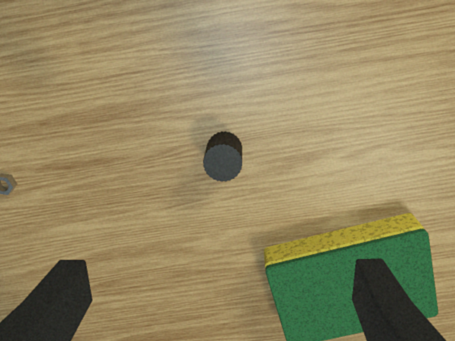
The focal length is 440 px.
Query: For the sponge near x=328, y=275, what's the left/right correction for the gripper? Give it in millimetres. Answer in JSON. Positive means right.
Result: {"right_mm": 65}
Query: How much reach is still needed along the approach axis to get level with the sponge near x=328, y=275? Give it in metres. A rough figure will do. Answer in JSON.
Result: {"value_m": 0.12}
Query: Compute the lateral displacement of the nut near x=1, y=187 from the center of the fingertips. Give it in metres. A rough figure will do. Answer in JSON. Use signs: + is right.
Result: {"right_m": -0.16}
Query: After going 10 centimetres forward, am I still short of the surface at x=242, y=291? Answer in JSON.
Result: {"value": true}
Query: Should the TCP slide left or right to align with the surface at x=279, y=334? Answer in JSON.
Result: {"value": "right"}
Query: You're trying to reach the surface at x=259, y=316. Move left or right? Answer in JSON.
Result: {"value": "right"}
